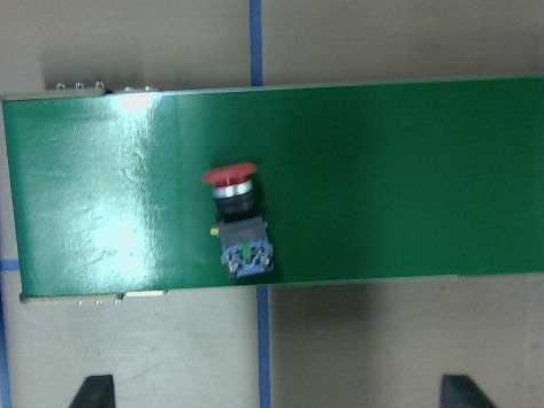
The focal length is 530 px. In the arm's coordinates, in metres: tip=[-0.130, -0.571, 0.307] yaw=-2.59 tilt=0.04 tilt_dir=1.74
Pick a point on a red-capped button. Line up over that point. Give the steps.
Red-capped button: at (229, 175)
Going straight down, the gripper lands at: (262, 228)
Offset right in the image: about -0.024 m
Offset up in the image: about 0.039 m
Image right, in the arm's axes = (cos(yaw), sin(yaw)) = (cos(-2.59), sin(-2.59)) = (-0.852, -0.524)
Image up, in the arm's axes = (-sin(yaw), cos(yaw)) = (0.524, -0.852)
Move = offset right * image right + offset up * image up = -0.024 * (-0.852, -0.524) + 0.039 * (0.524, -0.852) = (0.041, -0.021) m
Goal = tip + move = (-0.130, -0.571) + (0.041, -0.021) = (-0.089, -0.592) m
Length of the move = sqrt(0.041^2 + (-0.021)^2) = 0.046 m
Lined up already (within 0.02 m)? 0.046 >= 0.02, so no
